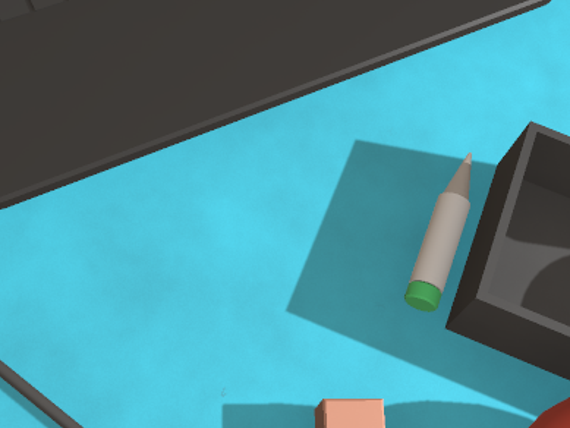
The range from the camera to the marker located at (440,242) is 45 centimetres.
The camera is separated from the spot at (97,179) by 46 centimetres.
A string stretched from the spot at (513,188) to the marker located at (440,242) would measure 5 centimetres.
Of the spot at (482,104) and the spot at (513,188), the camera is closer to the spot at (513,188).
Measured from the camera, the spot at (386,210) is 48 centimetres away.
From where the picture was taken, the spot at (63,135) is about 46 centimetres away.
Measured from the camera, the spot at (15,142) is 45 centimetres away.
The distance between the lens and the spot at (0,88) is 46 centimetres.
